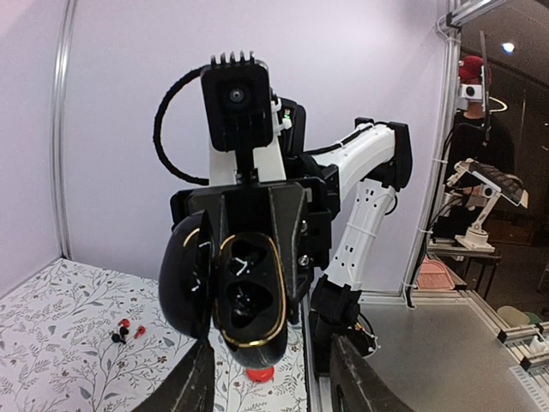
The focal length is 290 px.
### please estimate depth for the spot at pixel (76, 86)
about 64.4 centimetres

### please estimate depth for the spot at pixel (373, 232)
about 47.7 centimetres

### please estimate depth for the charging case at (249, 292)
about 9.5 centimetres

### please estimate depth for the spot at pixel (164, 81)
about 63.7 centimetres

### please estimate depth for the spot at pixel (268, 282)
about 9.5 centimetres

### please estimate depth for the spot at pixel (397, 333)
about 57.9 centimetres

